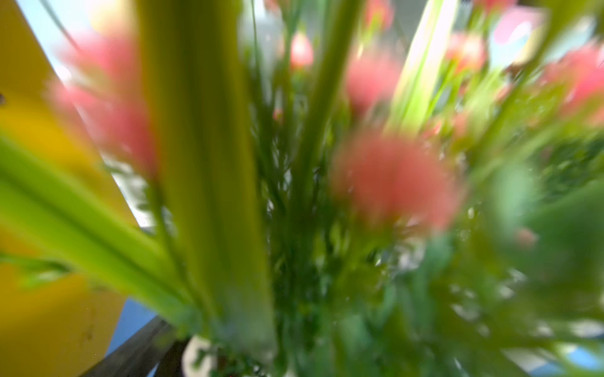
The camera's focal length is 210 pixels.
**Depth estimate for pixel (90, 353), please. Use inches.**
4.4 inches

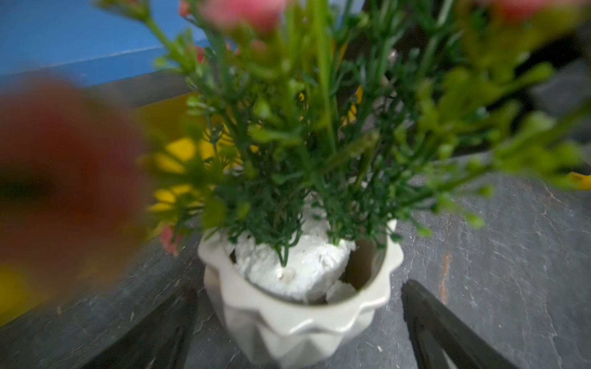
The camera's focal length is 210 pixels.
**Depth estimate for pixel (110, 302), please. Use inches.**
6.2 inches

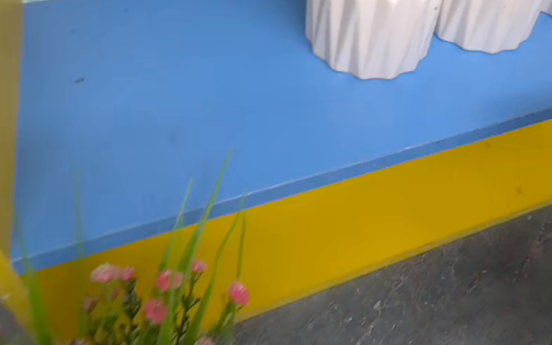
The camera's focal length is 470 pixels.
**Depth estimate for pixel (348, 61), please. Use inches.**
11.8 inches

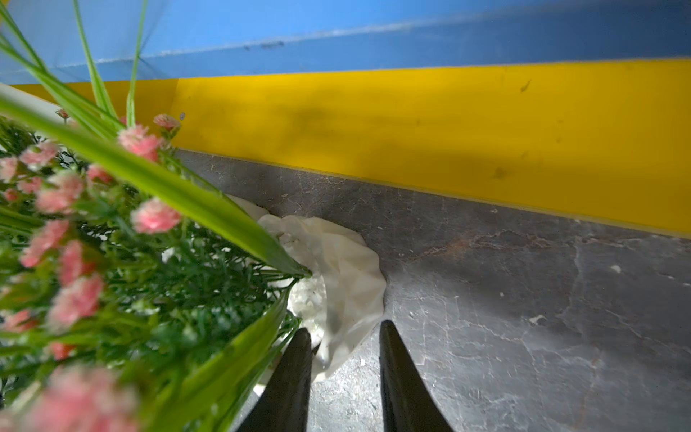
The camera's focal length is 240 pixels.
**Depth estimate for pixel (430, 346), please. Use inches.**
6.3 inches

